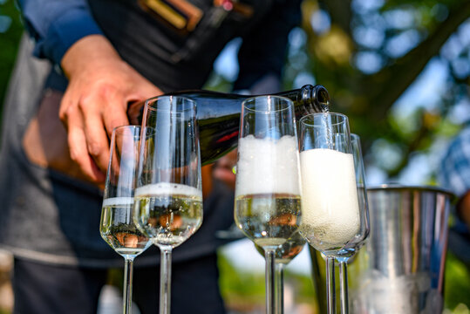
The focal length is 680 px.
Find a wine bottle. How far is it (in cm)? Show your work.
Location: (228, 114)
Edges: (131, 123), (328, 100)
Span in the image = sqrt((328 - 131)^2 + (123 - 100)^2) = 198 px
Real span: about 25.5 cm
Distance = focal length * real span / span in the image = 680 * 25.5 / 198 = 87.6 cm
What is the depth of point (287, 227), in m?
0.716
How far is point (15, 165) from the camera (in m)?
1.197
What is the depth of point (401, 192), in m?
0.990
